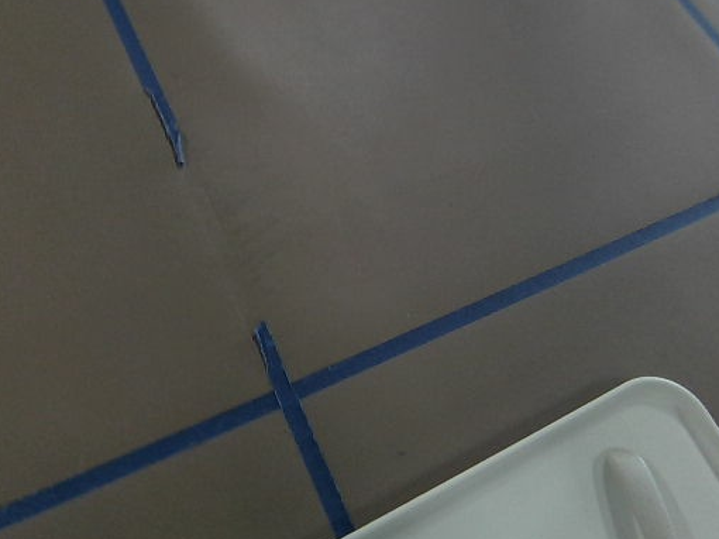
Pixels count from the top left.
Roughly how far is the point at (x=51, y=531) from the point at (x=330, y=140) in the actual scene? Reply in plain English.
Measured point to point, the point at (x=51, y=531) and the point at (x=330, y=140) are 0.248 metres apart.
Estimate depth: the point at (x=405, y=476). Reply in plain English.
From the lens, the point at (x=405, y=476) is about 0.326 metres away.
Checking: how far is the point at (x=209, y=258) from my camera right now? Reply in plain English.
In this image, the depth of the point at (x=209, y=258) is roughly 0.356 metres.
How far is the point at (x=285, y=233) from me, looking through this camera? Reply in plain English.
The camera's distance to the point at (x=285, y=233) comes out to 0.368 metres.
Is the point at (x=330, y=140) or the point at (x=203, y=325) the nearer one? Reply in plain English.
For the point at (x=330, y=140) versus the point at (x=203, y=325), closer to the camera is the point at (x=203, y=325).
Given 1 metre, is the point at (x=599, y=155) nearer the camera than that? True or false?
True
